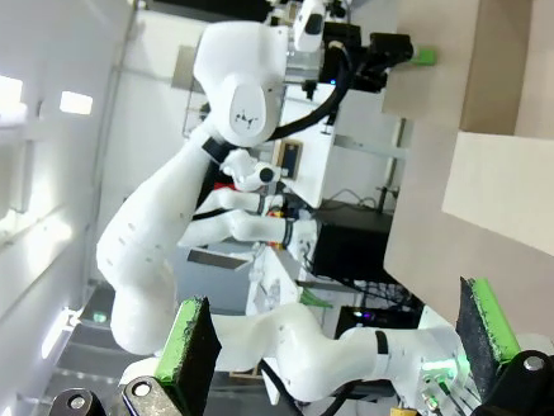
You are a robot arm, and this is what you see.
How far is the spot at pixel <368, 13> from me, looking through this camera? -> 374.9 cm
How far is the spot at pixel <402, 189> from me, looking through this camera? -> 101.6 cm
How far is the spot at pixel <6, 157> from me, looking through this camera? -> 265.6 cm
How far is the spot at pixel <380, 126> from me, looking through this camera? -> 317.9 cm
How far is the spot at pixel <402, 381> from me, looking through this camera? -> 91.4 cm
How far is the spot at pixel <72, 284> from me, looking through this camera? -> 490.5 cm
